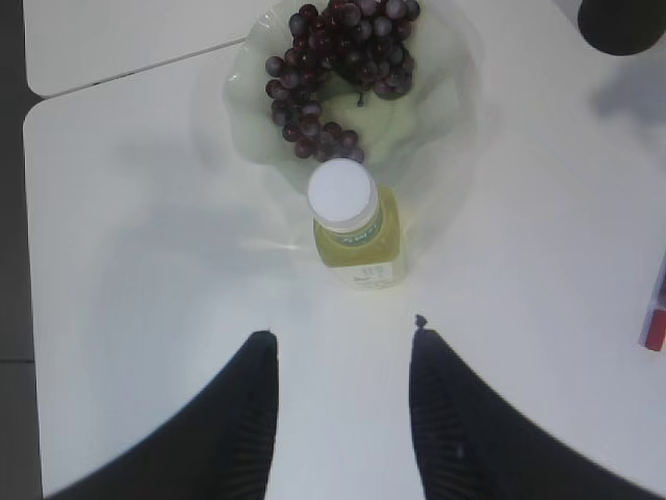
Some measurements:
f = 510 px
If paint floods the photo upward from the bottom, does the dark grape located at 338,63 stay clear of it longer than the bottle located at 356,232? yes
To put the wavy translucent green plate located at 437,104 at the image centre by turning the camera, should the camera turn right or left? right
If a ripple spread out evenly in all directions from the camera, which object would it pass second, the bottle located at 356,232 or the dark grape located at 338,63? the dark grape
Dragging both straight at the camera, does the bottle located at 356,232 reach it after the dark grape located at 338,63? no
